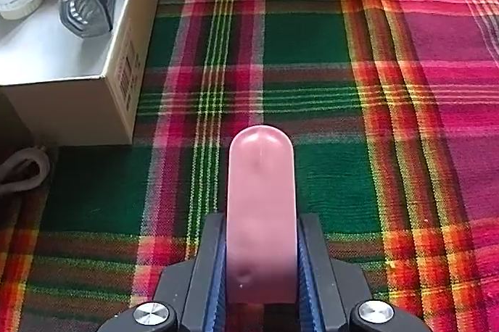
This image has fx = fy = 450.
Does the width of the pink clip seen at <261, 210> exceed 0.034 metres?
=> no
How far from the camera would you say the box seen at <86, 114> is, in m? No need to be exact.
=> Around 0.14 metres.
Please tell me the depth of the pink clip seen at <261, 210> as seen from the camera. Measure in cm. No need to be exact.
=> Around 11 centimetres.
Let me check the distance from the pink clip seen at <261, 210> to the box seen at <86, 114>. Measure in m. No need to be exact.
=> It's about 0.07 metres.
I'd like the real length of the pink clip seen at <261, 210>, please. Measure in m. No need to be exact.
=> About 0.05 metres.
